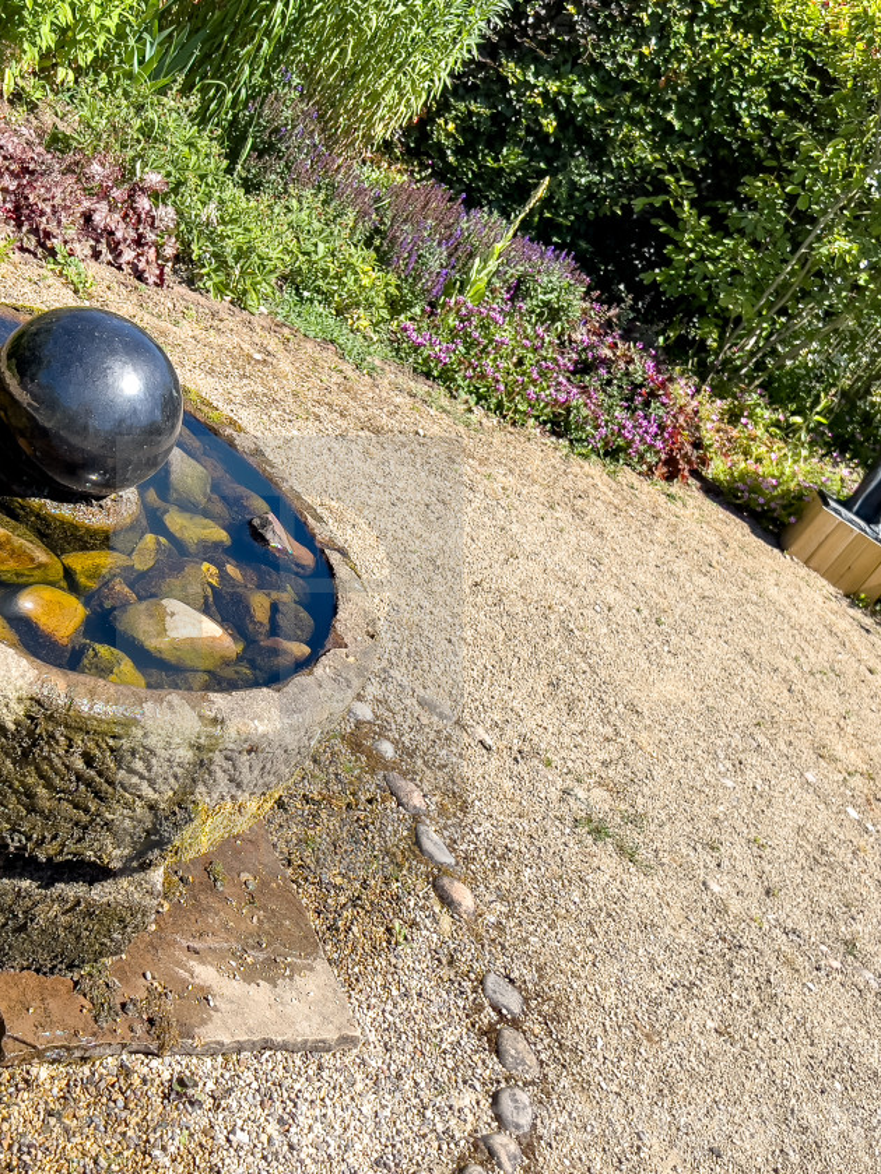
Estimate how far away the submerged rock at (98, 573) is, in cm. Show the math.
Edge pixels: (67, 571), (136, 571)
True size ≈ 17.9 cm
Apparent size = 136 − 67 = 69 px
Focal length ≈ 1000 px
Depth = focal length × true size / apparent size = 1000 × 17.9 / 69 = 259.4 cm
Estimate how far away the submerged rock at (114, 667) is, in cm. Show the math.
Edge pixels: (76, 663), (146, 685)
True size ≈ 17.2 cm
Apparent size = √((146 − 76)² + (685 − 663)²) = 73 px
Depth = focal length × true size / apparent size = 1000 × 17.2 / 73 = 235.6 cm
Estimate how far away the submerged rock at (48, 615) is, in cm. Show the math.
Edge pixels: (0, 601), (71, 640)
True size ≈ 19.4 cm
Apparent size = √((71 − 0)² + (640 − 601)²) = 81 px
Depth = focal length × true size / apparent size = 1000 × 19.4 / 81 = 239.5 cm
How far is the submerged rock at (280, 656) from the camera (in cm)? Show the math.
Edge pixels: (244, 660), (309, 647)
True size ≈ 17.3 cm
Apparent size = √((309 − 244)² + (660 − 647)²) = 66 px
Depth = focal length × true size / apparent size = 1000 × 17.3 / 66 = 262.1 cm
